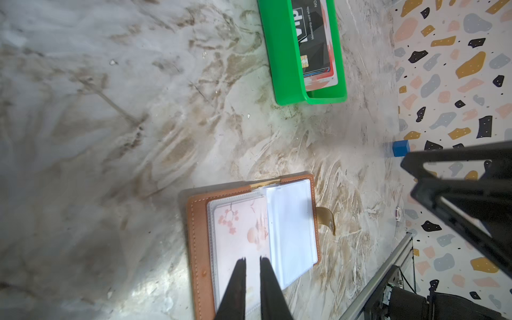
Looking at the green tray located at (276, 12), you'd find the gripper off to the left in this shot.
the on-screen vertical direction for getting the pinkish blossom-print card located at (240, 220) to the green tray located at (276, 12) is up
